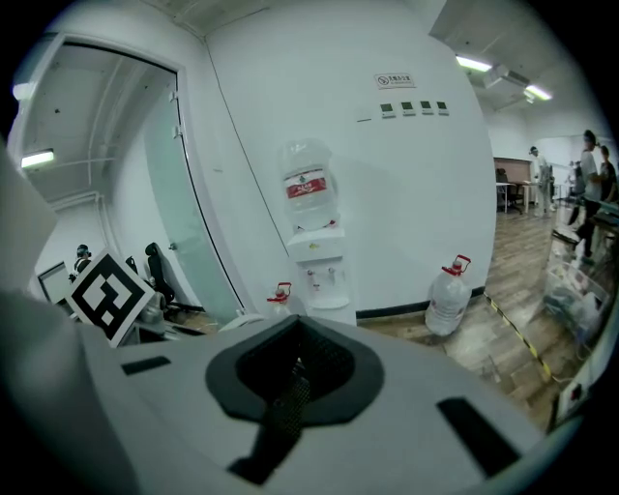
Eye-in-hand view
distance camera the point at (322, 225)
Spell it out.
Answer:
Seventy-one centimetres.
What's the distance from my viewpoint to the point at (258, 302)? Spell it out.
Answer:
One hundred eight centimetres.
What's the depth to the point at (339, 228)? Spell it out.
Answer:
Seventy-one centimetres.
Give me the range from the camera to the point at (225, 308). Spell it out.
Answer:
One hundred six centimetres.
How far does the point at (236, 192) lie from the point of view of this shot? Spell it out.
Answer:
Ninety-two centimetres.
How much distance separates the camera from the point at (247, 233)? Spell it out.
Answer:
One hundred two centimetres.
